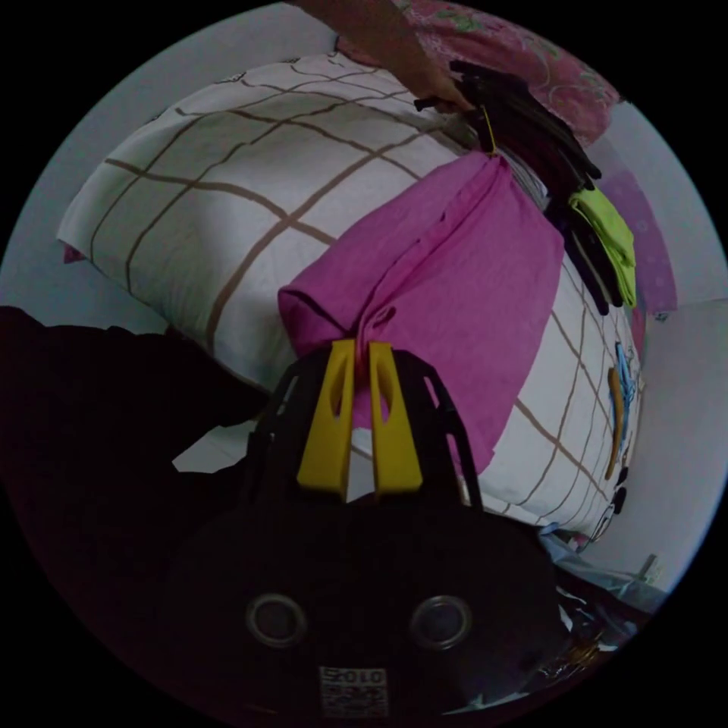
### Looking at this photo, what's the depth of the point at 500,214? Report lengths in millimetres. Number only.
305

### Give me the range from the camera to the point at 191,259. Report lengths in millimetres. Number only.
213

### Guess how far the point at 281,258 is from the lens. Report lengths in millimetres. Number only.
242

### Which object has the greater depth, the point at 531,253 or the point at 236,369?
point at 531,253

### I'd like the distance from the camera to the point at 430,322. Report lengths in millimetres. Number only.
268

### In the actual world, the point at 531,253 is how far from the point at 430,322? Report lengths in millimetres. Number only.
329

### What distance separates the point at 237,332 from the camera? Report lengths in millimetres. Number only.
243

